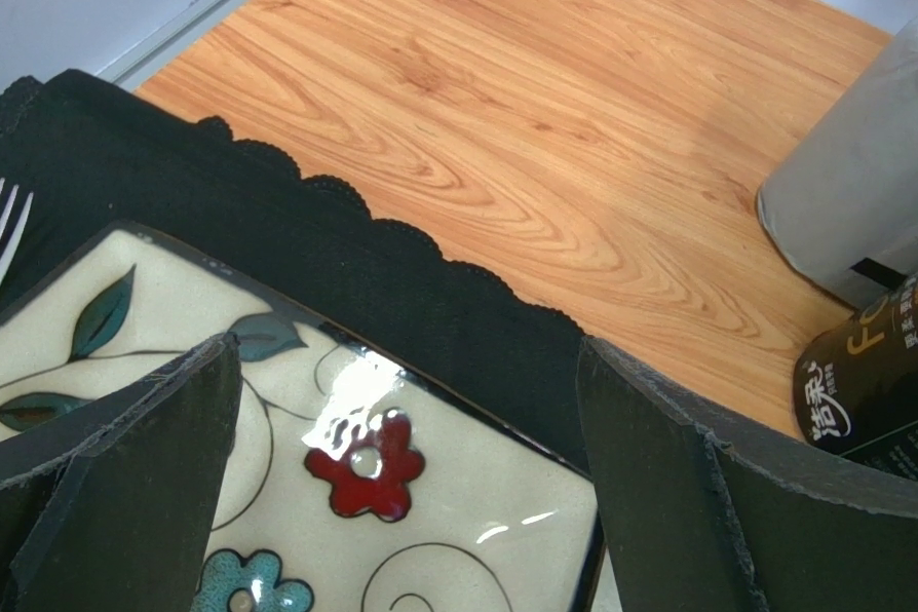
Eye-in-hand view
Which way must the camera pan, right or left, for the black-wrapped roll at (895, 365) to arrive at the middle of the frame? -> Right
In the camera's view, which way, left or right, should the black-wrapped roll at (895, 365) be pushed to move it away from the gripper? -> Right
